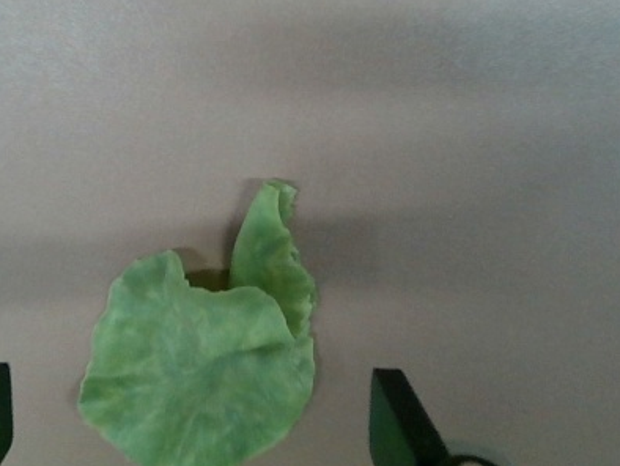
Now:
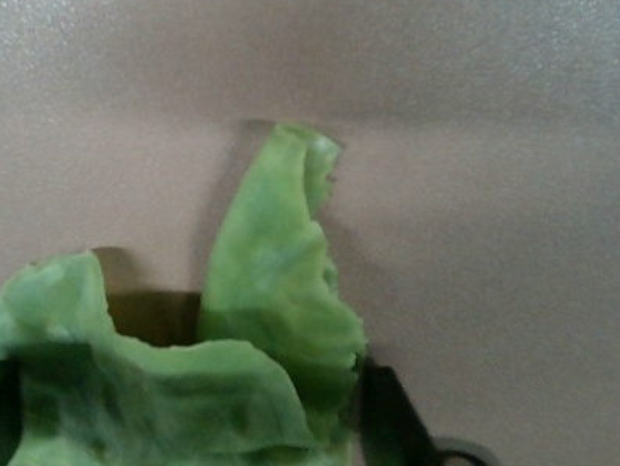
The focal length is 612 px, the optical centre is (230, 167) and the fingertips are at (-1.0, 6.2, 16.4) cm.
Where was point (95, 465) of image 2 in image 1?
[175, 366]
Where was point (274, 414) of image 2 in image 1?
[271, 325]
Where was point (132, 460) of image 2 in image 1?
[196, 361]
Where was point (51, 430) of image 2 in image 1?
[149, 350]
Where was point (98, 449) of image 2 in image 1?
[176, 357]
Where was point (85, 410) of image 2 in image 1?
[169, 336]
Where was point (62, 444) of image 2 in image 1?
[154, 358]
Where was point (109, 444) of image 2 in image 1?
[183, 353]
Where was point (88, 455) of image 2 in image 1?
[171, 361]
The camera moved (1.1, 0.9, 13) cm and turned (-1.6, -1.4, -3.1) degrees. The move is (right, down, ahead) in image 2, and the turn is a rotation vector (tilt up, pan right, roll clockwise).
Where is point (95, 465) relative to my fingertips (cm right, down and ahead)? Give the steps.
In image 1: (175, 366)
Lens distortion: small
With the camera's turn undone = (175, 366) rotated by (1.6, 1.4, 3.1) degrees = (180, 344)
Disparity in y = 344 - 465 = -121 px
Pixels from centre = 344 - 167 = 177 px
Depth = (focal length · move down - pixels from centre · move ahead) / disparity = (612 · 0.9 - 177 · 13) / (-121) = (550.8 - 2301) / (-121) = -1750.2 / (-121) = 14.5 cm
Right of the camera = (x - centre x) · depth / focal length = (95 - 230) · 14.5 / 612 = -3.2 cm
Down from the camera = (y - centre y) · depth / focal length = (465 - 167) · 14.5 / 612 = 7.1 cm
Offset = (right, down, depth) - fingertips = (-3.2, 7.1, 14.5) - (-1.0, 6.2, 16.4) = (-2.2, 0.9, -1.9) cm
Is that point where the fingertips would close? maybe
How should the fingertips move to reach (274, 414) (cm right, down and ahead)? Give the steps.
In image 1: (271, 325)
Lens distortion: small
With the camera's turn undone = (271, 325) rotated by (1.6, 1.4, 3.1) degrees = (278, 310)
Disparity in y = 310 - 414 = -104 px
Pixels from centre = 310 - 167 = 143 px
Depth = (focal length · move down - pixels from centre · move ahead) / disparity = (612 · 0.9 - 143 · 13) / (-104) = (550.8 - 1859) / (-104) = -1308.2 / (-104) = 12.6 cm
Right of the camera = (x - centre x) · depth / focal length = (274 - 230) · 12.6 / 612 = 0.9 cm
Down from the camera = (y - centre y) · depth / focal length = (414 - 167) · 12.6 / 612 = 5.1 cm
Offset = (right, down, depth) - fingertips = (0.9, 5.1, 12.6) - (-1.0, 6.2, 16.4) = (1.9, -1.1, -3.8) cm
Is that point where the fingertips would close? maybe
